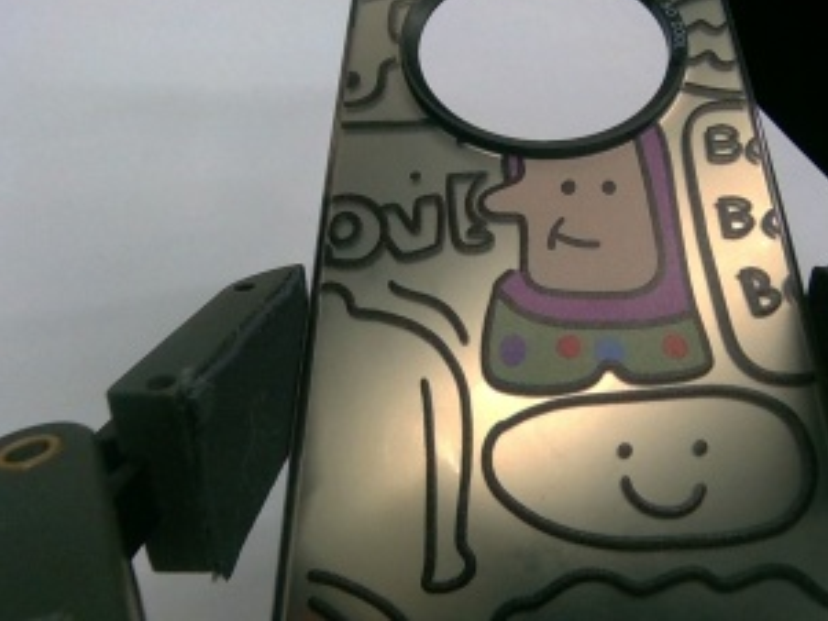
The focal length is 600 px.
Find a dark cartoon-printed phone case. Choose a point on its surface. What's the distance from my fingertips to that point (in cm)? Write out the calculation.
Where the fingertips would meet: pixel (546, 325), depth ≈ 11.2 cm
Dark cartoon-printed phone case: pixel (568, 460), depth ≈ 7.8 cm
Forward = object depth - fingertip depth = 7.8 - 11.2 = -3.4 cm
Right of the fingertips ≈ 0.0 cm
Down from the fingertips ≈ 1.6 cm
Total distance = √(forward² + right² + down²) = √((-3.4)² + 0.0² + 1.6²) = 3.8 cm
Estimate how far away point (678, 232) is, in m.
0.090
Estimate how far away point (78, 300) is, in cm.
15.6
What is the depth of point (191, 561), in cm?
7.0
